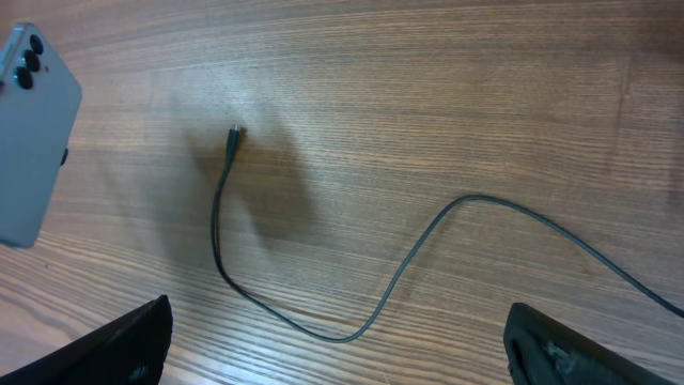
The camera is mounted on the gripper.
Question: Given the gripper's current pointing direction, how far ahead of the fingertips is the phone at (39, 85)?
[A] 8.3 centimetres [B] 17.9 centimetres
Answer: B

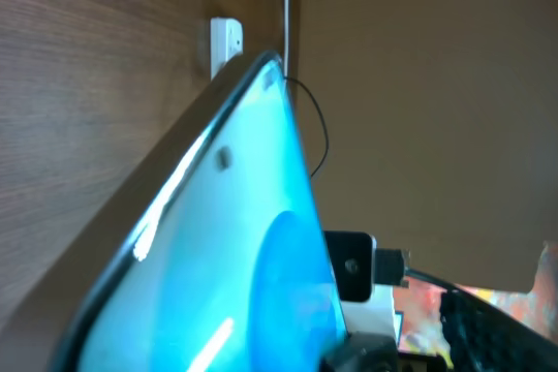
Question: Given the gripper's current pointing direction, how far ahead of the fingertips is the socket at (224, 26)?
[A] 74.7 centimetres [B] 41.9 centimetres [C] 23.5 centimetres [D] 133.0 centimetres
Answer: B

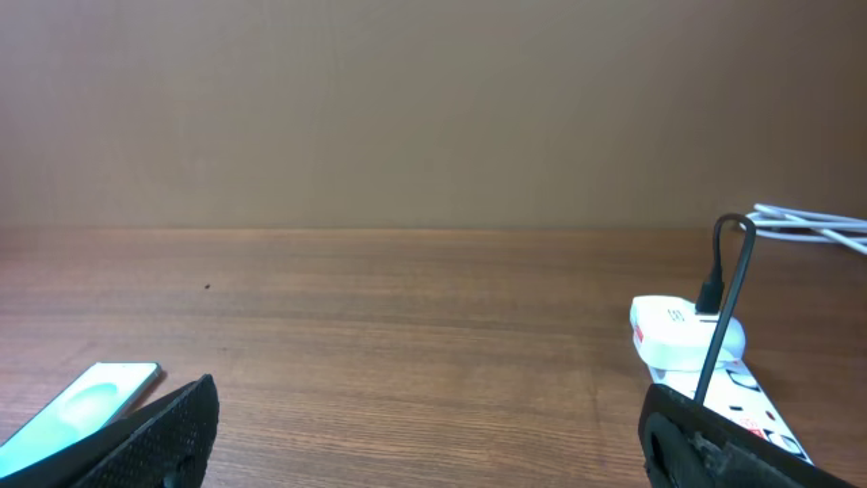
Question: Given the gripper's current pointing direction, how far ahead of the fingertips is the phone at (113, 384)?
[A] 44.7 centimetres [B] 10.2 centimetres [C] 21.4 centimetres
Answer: C

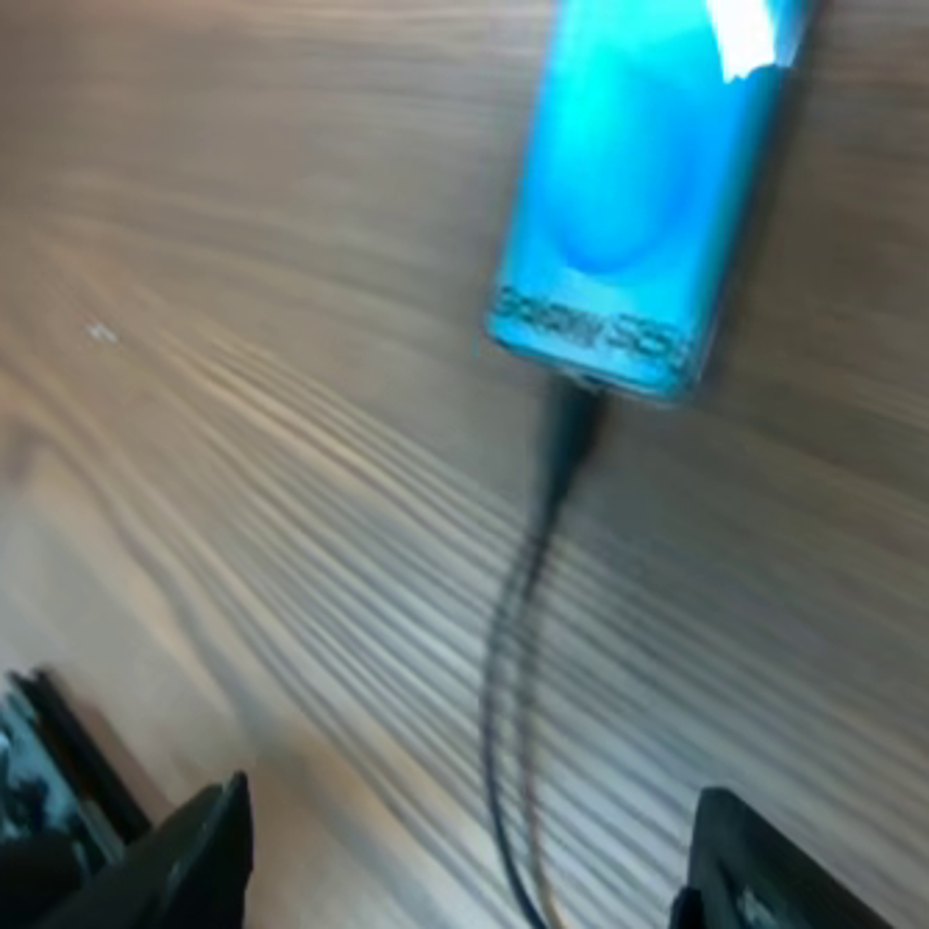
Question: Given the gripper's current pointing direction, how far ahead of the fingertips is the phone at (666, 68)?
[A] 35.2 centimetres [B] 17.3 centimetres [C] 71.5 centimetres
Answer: B

